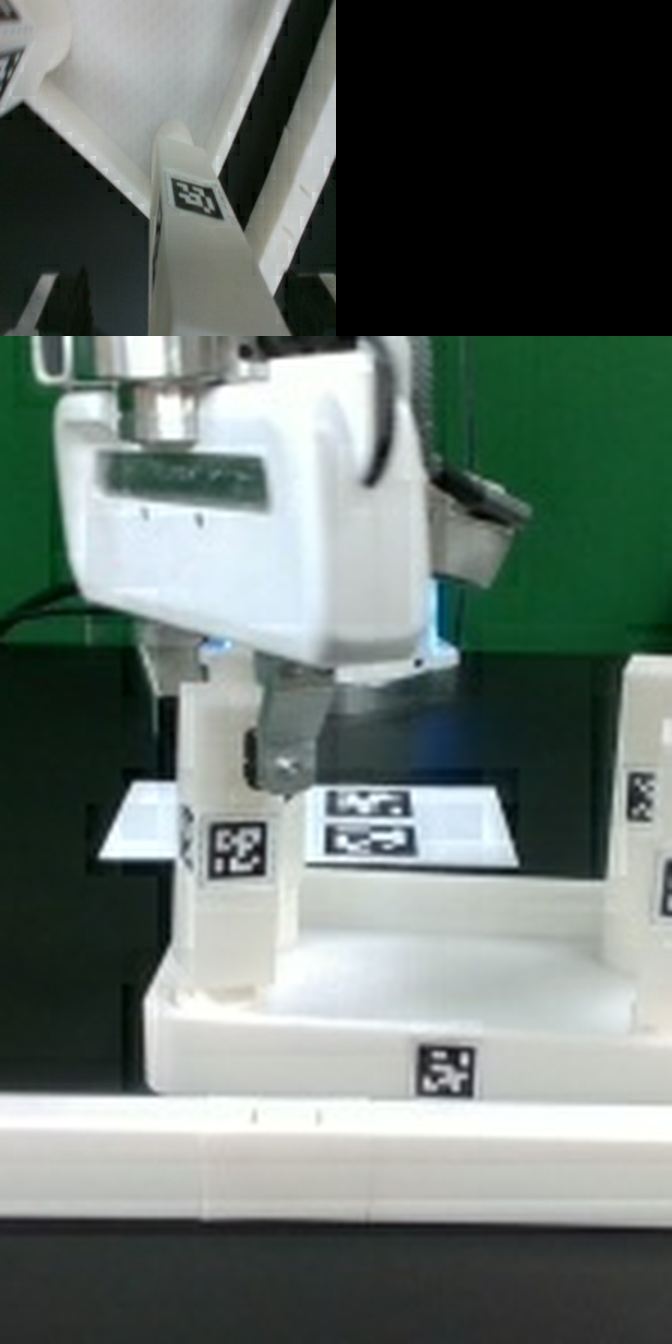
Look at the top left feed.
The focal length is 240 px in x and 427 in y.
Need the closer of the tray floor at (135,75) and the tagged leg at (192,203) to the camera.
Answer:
the tagged leg
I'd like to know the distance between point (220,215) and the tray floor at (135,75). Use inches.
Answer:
4.1 in
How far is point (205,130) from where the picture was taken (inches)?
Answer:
7.3 in
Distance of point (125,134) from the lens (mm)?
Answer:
180 mm
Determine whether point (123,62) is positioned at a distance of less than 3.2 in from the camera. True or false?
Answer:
false
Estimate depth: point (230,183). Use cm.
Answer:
19.5 cm
